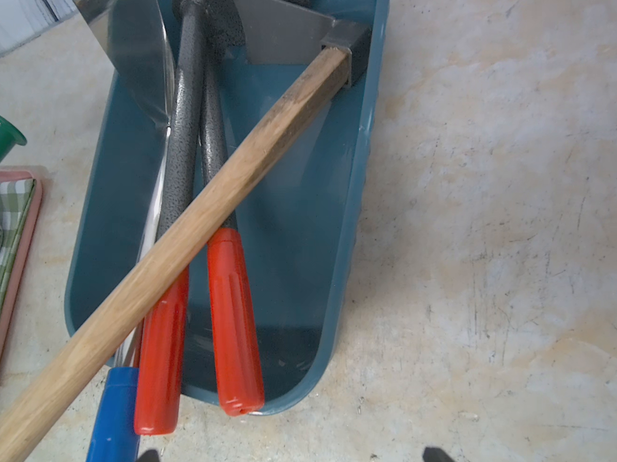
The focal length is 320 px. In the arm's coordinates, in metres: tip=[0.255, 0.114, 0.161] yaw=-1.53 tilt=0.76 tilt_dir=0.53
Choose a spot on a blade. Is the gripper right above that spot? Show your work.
Blade: pixel (123, 18)
Going straight down, the gripper lands at: (379, 387)
Error right in the picture: about -0.159 m
Error up in the picture: about 0.250 m
Picture right, in the arm's axes = (cos(yaw), sin(yaw)) = (cos(-1.53), sin(-1.53)) = (0.041, -0.999)
Picture up, in the arm's axes = (-sin(yaw), cos(yaw)) = (0.999, 0.041)
Move = error right * picture right + error up * picture up = -0.159 * (0.041, -0.999) + 0.250 * (0.999, 0.041) = (0.243, 0.169) m
Goal = tip + move = (0.255, 0.114) + (0.243, 0.169) = (0.498, 0.283) m
Distance to move = sqrt(0.243^2 + 0.169^2) = 0.296 m
Lined up (within 0.02 m)? 0.296 >= 0.02, so no
